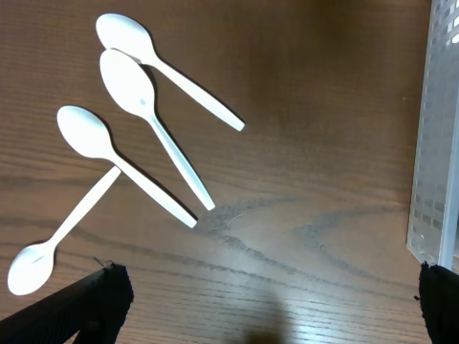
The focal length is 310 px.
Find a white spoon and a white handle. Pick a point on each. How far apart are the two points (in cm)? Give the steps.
White spoon: at (30, 273), depth ~ 30.0 cm
White handle: at (146, 184), depth ~ 29.1 cm
Offset in the image plane ~ 14.7 cm
Depth offset = 30.0 - 29.1 = 0.9 cm
Distance = sqrt(offset in the image plane**2 + depth offset**2) = sqrt(14.7**2 + 0.9**2) = 14.7 cm
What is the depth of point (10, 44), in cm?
28.8
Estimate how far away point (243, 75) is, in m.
0.28
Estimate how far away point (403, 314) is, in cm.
29.2
